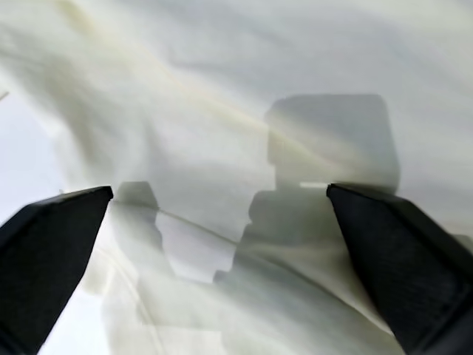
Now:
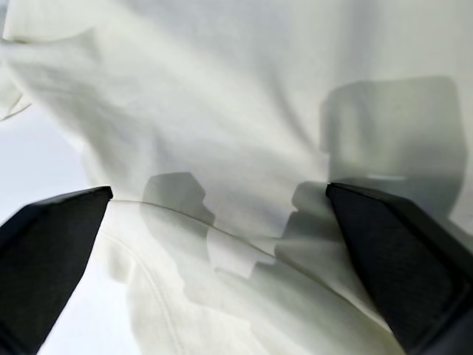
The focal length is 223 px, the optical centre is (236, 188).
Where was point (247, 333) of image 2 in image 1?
out of view
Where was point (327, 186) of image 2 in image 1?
on the gripper
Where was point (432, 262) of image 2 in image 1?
on the gripper
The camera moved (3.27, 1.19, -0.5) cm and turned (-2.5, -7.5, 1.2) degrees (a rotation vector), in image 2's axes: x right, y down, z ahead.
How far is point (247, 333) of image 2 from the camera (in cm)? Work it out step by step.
Match in image 1: out of view, so can't triangulate
Depth ≈ 9.3 cm
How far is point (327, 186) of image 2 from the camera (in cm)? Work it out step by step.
Match in image 1: it moves with the camera, so can't triangulate
Depth ≈ 9.0 cm
